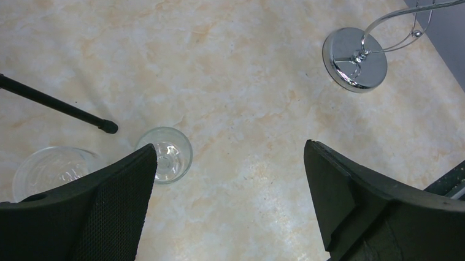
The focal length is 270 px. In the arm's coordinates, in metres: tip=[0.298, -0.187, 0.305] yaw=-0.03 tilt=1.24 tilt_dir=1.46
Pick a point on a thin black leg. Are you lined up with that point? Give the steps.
Thin black leg: pixel (69, 110)
Where the gripper would land if lowered straight down: (190, 189)
Offset right in the picture ≈ -0.165 m
Offset up in the picture ≈ 0.087 m
Picture right, in the arm's axes = (cos(yaw), sin(yaw)) = (cos(-0.03), sin(-0.03)) = (1.000, -0.030)
Picture up, in the arm's axes = (-sin(yaw), cos(yaw)) = (0.030, 1.000)
Move = offset right × picture right + offset up × picture up = -0.165 × (1.000, -0.030) + 0.087 × (0.030, 1.000) = (-0.162, 0.092) m
Target = tip + move = (0.298, -0.187) + (-0.162, 0.092) = (0.136, -0.095) m
Length of the move = √((-0.162)² + 0.092²) = 0.186 m
Lined up (within 0.02 m)? 0.186 ≥ 0.02, so no
